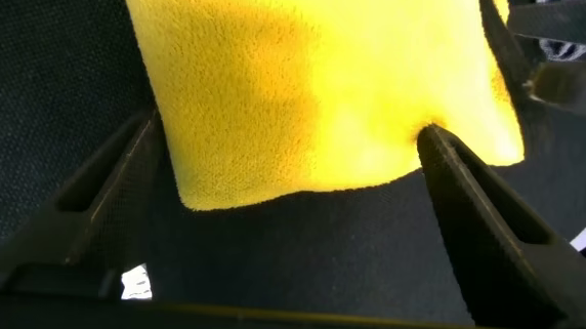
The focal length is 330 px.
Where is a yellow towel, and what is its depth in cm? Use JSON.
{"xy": [324, 75], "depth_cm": 10.6}
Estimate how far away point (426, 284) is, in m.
0.237
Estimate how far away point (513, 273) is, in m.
0.069
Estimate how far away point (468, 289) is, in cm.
8.5
